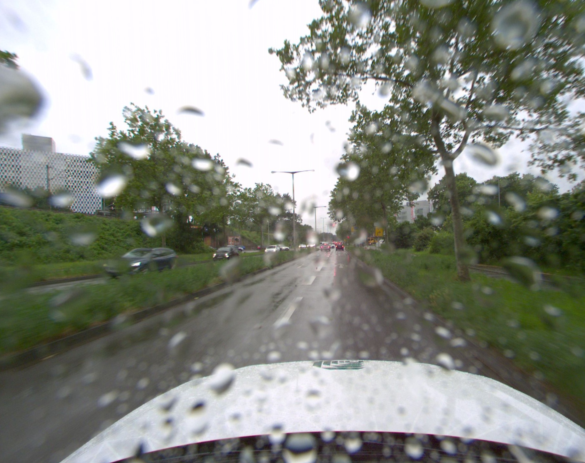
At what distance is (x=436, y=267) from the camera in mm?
12810

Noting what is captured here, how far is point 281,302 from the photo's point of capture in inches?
323

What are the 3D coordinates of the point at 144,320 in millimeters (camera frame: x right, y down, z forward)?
(-3066, 1878, 7020)

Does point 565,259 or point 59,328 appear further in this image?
point 565,259

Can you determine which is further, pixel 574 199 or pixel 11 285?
pixel 11 285

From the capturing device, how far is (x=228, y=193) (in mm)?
39521

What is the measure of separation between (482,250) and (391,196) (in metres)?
7.02

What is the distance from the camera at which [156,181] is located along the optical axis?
82.6 feet

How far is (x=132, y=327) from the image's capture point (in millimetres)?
6546

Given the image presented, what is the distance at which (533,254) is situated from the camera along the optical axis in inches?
633

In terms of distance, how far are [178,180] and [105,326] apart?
19038mm

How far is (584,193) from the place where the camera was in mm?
10188

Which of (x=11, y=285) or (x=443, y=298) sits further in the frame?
(x=11, y=285)

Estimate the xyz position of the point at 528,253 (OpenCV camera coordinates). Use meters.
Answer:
(13.35, 1.21, 15.86)

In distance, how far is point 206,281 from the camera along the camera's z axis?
10492 millimetres

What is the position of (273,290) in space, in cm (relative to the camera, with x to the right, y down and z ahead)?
(-56, 193, 1028)

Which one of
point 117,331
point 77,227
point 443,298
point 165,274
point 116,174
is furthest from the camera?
point 77,227

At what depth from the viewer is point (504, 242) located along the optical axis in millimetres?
18013

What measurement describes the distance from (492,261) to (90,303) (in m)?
20.4

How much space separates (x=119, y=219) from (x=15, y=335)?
50.9 meters

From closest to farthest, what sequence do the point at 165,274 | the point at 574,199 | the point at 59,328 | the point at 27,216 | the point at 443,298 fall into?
the point at 59,328
the point at 443,298
the point at 165,274
the point at 574,199
the point at 27,216

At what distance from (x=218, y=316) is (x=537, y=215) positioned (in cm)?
1624

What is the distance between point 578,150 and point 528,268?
739 cm
